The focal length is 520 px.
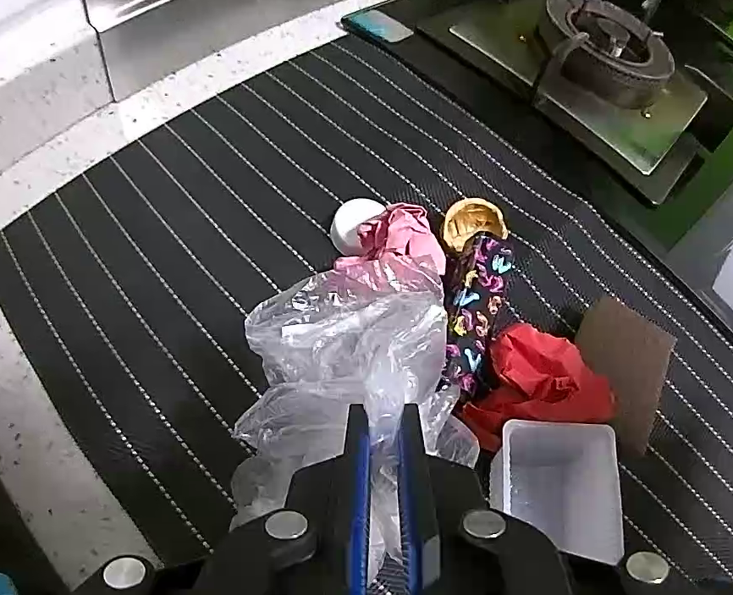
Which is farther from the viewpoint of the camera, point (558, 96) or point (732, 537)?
point (558, 96)

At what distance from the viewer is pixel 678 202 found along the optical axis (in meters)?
0.319

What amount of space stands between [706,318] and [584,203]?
0.363 feet

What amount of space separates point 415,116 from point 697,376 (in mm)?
241

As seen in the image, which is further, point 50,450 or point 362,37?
point 362,37

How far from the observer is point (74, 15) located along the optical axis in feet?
0.790

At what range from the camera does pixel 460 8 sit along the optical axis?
38.6 centimetres

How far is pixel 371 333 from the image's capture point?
13.2 cm

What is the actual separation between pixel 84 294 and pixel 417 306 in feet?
0.615

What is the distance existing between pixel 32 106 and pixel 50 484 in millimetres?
218

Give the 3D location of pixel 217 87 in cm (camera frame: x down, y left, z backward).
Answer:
(-14.0, 10.0, -31.9)

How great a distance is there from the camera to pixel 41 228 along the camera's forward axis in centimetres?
25.1

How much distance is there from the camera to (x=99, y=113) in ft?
0.973

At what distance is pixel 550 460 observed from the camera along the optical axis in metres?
0.219

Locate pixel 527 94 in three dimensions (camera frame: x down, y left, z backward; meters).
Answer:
(-0.145, -0.114, -0.338)

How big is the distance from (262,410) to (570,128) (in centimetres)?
29.1

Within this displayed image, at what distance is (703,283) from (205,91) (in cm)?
35.2

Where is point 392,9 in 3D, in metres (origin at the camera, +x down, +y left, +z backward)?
(-0.235, -0.020, -0.379)

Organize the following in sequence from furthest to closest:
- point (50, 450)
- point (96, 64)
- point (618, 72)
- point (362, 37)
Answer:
1. point (362, 37)
2. point (618, 72)
3. point (96, 64)
4. point (50, 450)

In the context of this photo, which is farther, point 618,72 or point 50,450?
point 618,72

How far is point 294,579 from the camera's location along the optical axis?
0.235ft

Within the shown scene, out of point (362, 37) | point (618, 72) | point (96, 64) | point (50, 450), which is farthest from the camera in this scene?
point (362, 37)

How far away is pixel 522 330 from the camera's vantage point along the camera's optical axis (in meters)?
0.215
